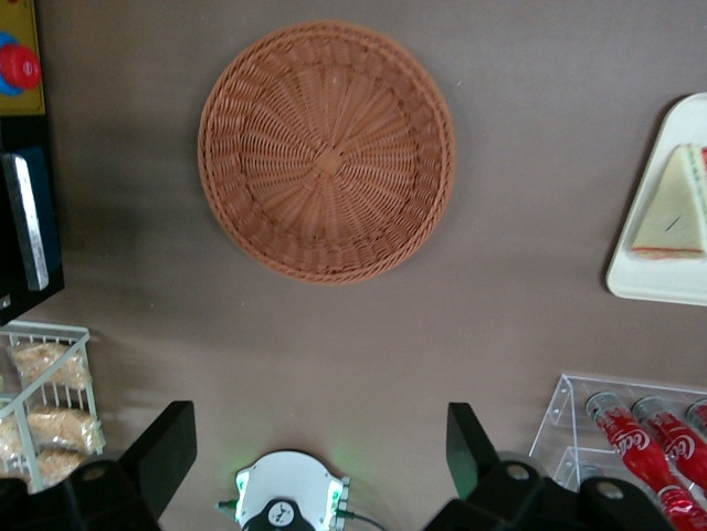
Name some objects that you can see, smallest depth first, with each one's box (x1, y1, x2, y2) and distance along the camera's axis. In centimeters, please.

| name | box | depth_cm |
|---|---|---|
| round wicker basket | [199, 21, 456, 283] | 52.0 |
| white rectangular tray | [606, 93, 707, 305] | 58.4 |
| red soda bottle | [585, 392, 707, 531] | 59.2 |
| red soda bottle | [632, 396, 707, 489] | 59.3 |
| packaged bread | [11, 342, 91, 391] | 62.3 |
| packaged bread | [28, 406, 104, 454] | 67.3 |
| white wire basket | [0, 321, 98, 492] | 68.2 |
| packaged bread | [38, 449, 86, 488] | 68.4 |

